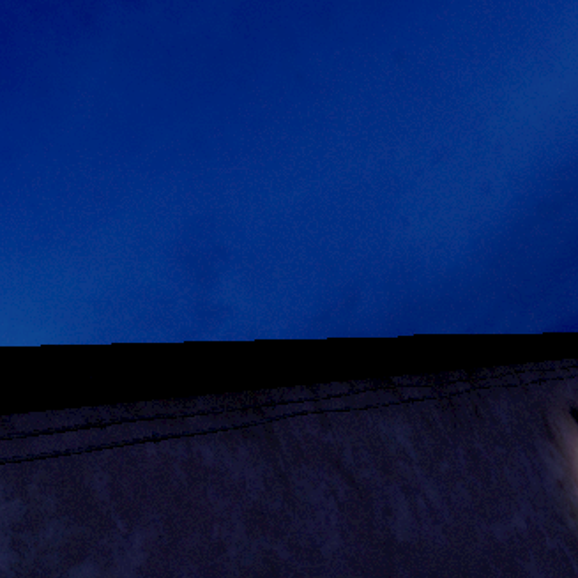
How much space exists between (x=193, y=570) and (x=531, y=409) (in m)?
3.62

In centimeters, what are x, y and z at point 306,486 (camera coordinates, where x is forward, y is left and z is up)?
(282, -9, -105)

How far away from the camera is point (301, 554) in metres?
2.54

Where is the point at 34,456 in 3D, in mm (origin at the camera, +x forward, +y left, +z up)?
(2046, 989, -658)

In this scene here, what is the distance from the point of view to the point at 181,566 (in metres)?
2.15

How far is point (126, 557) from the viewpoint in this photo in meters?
2.03

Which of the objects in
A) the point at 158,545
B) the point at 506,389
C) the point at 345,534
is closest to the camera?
the point at 158,545

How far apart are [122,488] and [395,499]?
167 centimetres

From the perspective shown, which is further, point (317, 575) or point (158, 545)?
point (317, 575)

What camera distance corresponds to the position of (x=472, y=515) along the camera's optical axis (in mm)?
3522

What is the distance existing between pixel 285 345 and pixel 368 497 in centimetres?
98

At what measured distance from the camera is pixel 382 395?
3.69m

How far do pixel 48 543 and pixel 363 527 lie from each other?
166 cm

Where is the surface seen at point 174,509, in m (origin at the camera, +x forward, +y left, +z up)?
(2.29, 0.50, -0.96)

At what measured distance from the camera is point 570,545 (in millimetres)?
4002

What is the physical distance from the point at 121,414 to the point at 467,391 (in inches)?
112

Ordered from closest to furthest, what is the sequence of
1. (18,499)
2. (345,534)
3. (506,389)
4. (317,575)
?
(18,499)
(317,575)
(345,534)
(506,389)

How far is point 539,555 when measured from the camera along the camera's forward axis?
3.71 meters

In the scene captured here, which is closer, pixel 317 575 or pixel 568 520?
pixel 317 575

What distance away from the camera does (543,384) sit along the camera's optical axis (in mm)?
5271

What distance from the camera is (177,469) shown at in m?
2.42

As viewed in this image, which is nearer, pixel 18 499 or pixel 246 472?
pixel 18 499

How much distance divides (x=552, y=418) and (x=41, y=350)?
4.38m
